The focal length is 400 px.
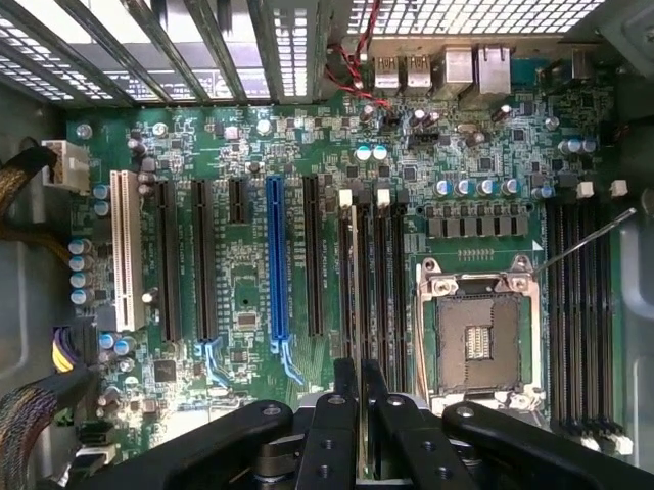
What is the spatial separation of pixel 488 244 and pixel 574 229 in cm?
5.2

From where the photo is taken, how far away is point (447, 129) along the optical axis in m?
0.236

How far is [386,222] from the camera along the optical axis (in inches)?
9.04

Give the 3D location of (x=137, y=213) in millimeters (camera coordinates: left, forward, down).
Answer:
(104, 221, -20)

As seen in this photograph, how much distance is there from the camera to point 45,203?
21.2 centimetres

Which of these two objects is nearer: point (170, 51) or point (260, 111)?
point (170, 51)

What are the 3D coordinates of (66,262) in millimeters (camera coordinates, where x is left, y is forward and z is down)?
(146, 224, 7)

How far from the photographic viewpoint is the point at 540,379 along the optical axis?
9.47 inches

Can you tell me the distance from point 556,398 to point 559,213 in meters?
0.110

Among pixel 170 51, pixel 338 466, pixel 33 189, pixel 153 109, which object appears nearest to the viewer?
pixel 338 466

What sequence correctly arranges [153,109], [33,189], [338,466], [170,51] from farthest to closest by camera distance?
[153,109] > [33,189] > [170,51] > [338,466]

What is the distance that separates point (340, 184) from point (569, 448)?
17.5 cm

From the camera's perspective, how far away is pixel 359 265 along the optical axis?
9.08 inches

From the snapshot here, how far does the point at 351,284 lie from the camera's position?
0.232m

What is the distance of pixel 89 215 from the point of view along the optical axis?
0.225 m

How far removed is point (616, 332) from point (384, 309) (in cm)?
14.4

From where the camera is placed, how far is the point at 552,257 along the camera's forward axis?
9.23 inches

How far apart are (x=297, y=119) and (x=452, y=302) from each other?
5.47 inches

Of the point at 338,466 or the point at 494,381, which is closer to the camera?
the point at 338,466

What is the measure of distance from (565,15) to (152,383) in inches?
11.14

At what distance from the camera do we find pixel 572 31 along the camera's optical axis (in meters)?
0.197

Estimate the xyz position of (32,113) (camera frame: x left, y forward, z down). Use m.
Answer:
(0.153, 0.207, -0.071)

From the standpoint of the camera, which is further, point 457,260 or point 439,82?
point 457,260
